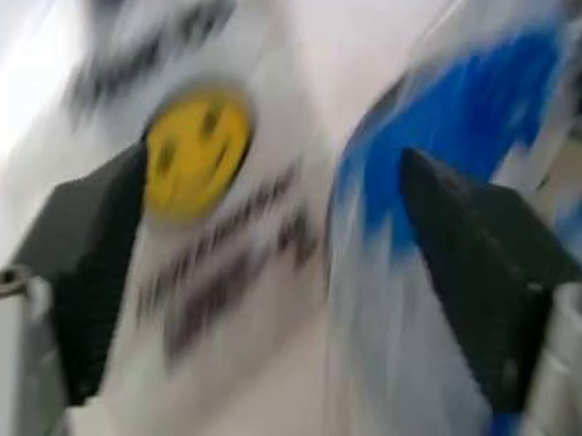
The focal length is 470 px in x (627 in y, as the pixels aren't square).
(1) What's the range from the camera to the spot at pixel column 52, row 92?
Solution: Around 36.4cm.
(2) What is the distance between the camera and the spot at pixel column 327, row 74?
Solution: Around 54.2cm.
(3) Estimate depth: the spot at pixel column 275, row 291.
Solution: Around 50.2cm.
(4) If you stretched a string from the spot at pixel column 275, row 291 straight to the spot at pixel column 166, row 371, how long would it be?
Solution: Around 12.9cm.
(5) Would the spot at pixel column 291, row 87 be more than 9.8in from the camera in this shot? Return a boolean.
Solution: True
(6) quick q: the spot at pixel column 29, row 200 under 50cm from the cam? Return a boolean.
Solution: True
